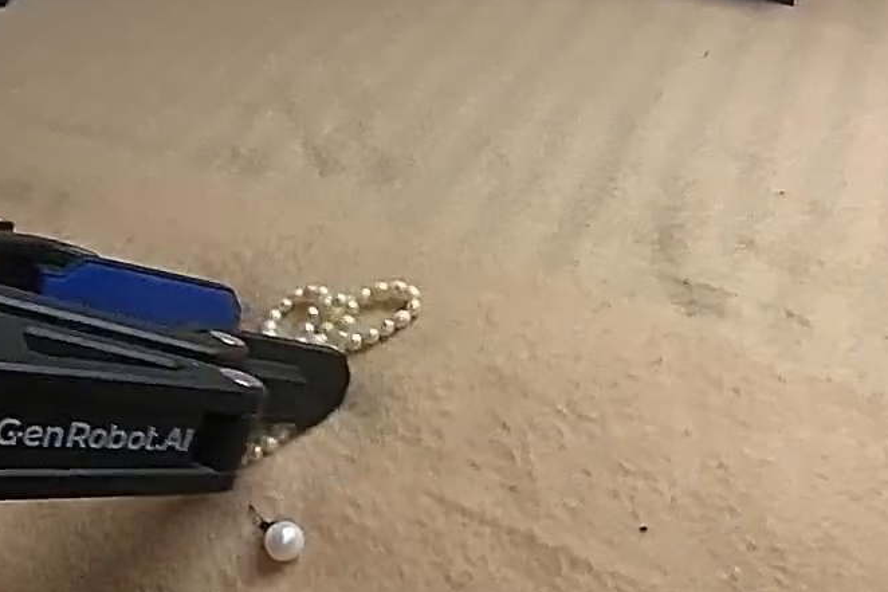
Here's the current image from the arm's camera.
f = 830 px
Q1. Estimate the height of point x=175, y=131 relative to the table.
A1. about 0.0 inches

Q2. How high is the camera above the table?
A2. about 6.1 inches

